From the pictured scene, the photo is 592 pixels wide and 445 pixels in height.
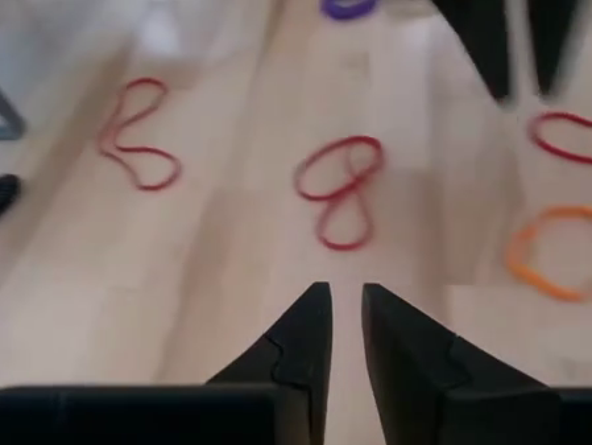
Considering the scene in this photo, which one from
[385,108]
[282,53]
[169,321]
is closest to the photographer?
[169,321]

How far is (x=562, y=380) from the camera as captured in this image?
17.7 cm

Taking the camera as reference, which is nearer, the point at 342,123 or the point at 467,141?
the point at 467,141

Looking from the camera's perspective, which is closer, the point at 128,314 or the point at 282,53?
the point at 128,314

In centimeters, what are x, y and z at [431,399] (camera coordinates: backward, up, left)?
(-6.0, -2.6, -2.0)

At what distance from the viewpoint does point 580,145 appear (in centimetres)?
25.3

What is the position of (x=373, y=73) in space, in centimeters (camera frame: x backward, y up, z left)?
(-32.4, 11.3, -5.9)

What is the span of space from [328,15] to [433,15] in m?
0.090

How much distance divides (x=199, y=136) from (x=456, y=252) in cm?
19.2

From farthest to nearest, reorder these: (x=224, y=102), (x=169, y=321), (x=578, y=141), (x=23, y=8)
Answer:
(x=23, y=8), (x=224, y=102), (x=578, y=141), (x=169, y=321)

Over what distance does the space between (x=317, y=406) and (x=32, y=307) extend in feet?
0.751

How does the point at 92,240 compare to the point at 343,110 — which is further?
the point at 343,110

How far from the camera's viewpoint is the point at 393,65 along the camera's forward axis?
0.327m

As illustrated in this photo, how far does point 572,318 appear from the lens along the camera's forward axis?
0.192m

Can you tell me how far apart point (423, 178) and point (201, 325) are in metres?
0.153

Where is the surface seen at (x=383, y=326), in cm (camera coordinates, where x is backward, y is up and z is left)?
(-8.2, -2.0, -1.7)

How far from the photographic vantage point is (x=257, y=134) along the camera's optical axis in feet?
0.989

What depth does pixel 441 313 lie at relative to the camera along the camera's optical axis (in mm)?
204

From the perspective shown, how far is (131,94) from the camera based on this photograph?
0.352 metres

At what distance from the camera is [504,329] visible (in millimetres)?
194

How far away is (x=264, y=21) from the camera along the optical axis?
391 mm

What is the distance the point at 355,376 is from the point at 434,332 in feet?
0.414

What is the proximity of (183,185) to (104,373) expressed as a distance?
122 millimetres
